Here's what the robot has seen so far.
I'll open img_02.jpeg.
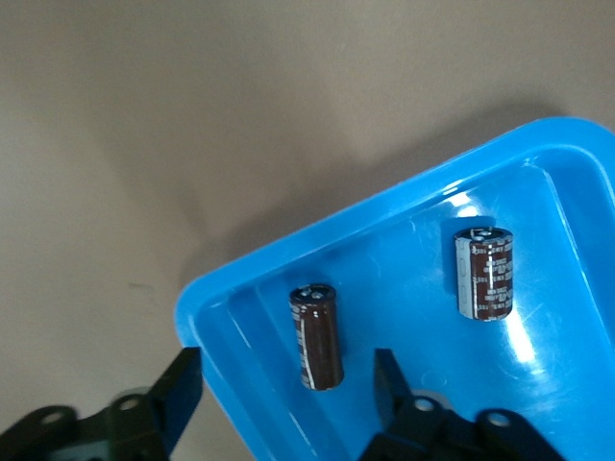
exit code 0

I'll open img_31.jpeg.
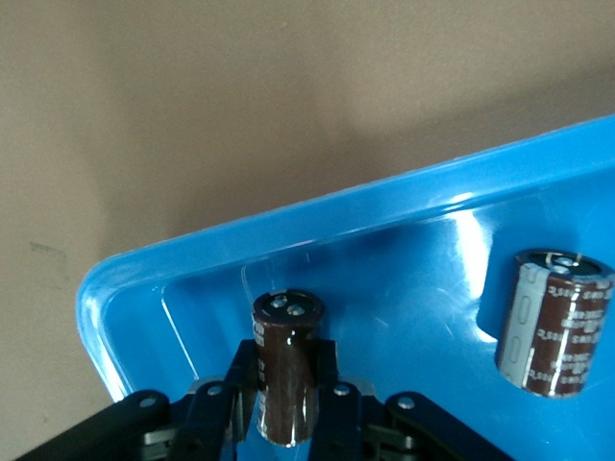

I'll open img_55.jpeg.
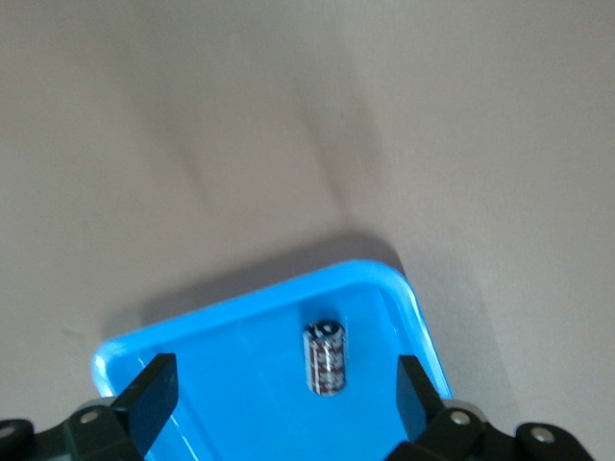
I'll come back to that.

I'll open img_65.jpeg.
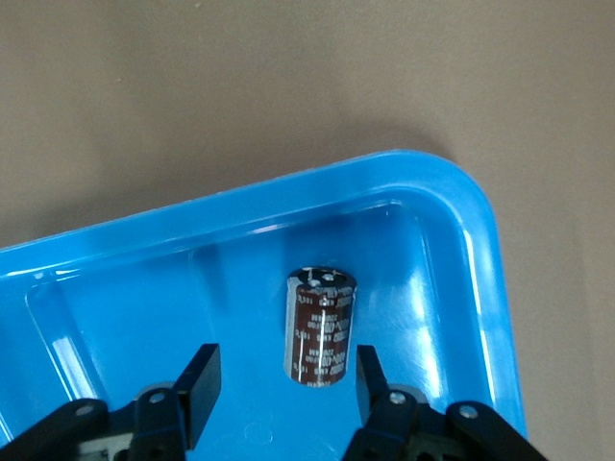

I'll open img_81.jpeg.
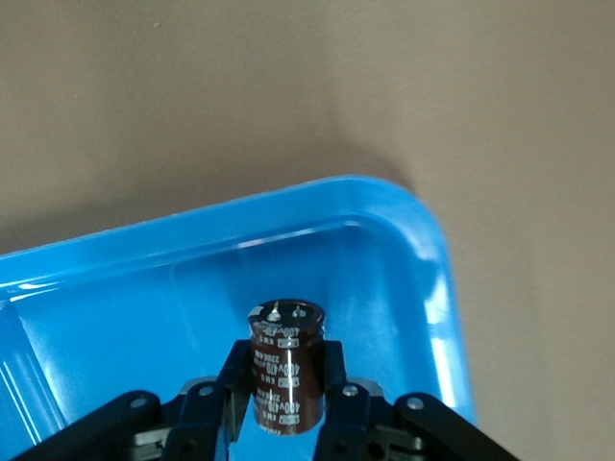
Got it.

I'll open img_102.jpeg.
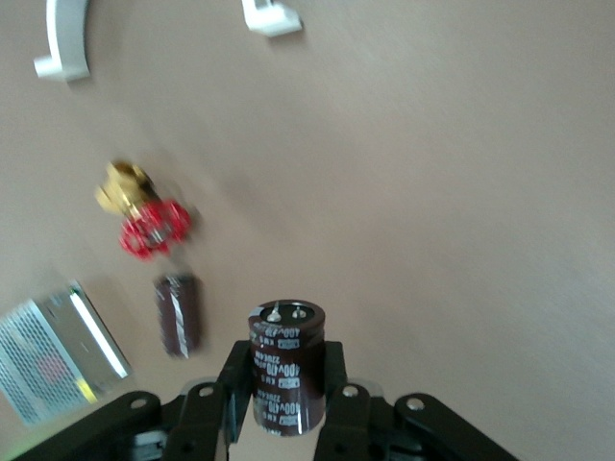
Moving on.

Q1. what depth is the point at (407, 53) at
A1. 22.3cm

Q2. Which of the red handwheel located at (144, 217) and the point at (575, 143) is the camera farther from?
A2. the red handwheel located at (144, 217)

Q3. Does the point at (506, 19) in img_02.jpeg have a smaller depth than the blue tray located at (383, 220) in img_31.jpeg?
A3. no

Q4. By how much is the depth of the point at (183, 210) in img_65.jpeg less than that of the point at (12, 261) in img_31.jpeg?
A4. 4.6cm

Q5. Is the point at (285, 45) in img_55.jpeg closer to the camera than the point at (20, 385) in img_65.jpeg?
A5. no

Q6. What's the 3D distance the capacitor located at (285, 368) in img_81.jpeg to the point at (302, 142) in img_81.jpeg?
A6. 9.4cm

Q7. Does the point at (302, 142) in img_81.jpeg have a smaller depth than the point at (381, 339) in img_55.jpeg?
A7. yes

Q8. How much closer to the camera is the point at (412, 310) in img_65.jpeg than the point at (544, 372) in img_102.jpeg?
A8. 6.8cm

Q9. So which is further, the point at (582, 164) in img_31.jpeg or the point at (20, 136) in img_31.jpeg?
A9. the point at (20, 136) in img_31.jpeg

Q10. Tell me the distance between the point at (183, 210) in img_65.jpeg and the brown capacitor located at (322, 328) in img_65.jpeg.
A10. 7.4cm

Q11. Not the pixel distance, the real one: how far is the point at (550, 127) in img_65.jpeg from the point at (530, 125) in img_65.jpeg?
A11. 0.8cm

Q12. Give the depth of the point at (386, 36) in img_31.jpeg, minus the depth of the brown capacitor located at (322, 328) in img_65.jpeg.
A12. -2.4cm

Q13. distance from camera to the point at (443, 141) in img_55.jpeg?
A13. 24.1cm

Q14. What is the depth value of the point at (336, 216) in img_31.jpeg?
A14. 12.2cm

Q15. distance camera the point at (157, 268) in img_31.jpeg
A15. 14.0cm

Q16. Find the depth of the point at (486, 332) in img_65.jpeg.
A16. 14.6cm

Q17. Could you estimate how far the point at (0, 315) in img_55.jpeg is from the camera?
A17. 33.5cm

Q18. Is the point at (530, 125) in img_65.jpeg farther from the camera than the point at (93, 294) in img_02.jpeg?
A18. no

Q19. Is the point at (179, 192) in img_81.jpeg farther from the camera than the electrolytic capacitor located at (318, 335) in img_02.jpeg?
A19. no

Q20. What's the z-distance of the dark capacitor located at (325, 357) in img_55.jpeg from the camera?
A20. 26.2cm

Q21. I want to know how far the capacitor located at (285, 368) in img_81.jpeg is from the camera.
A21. 13.3cm

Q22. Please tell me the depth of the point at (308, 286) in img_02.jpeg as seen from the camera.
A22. 23.9cm

